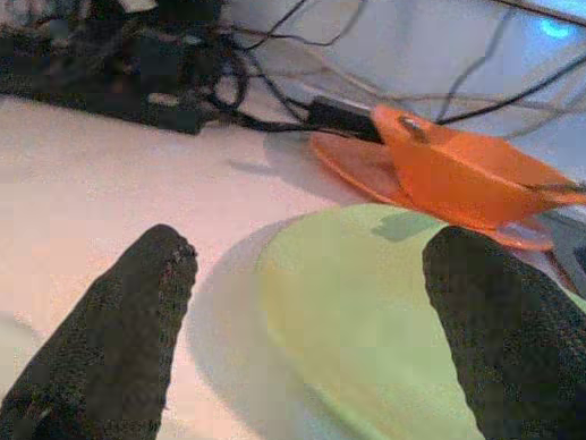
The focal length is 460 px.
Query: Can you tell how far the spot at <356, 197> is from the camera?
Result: Roughly 0.385 meters.
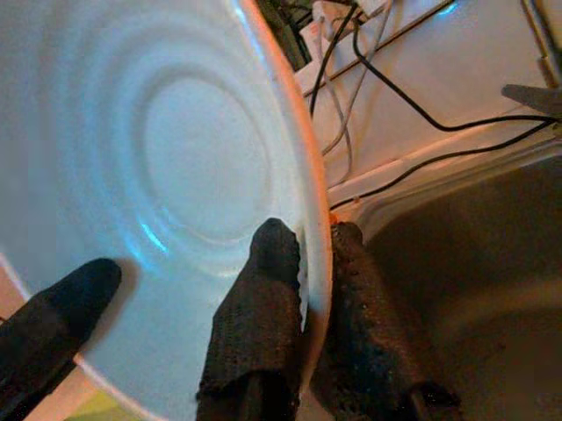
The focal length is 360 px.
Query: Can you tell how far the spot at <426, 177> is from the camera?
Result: Roughly 0.500 meters.
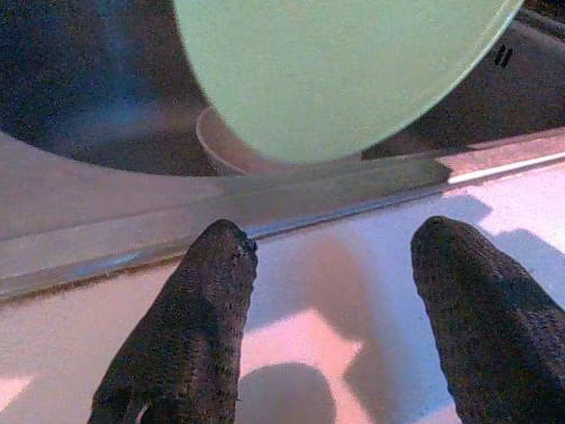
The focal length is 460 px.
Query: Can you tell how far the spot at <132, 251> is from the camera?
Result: Roughly 0.135 meters.
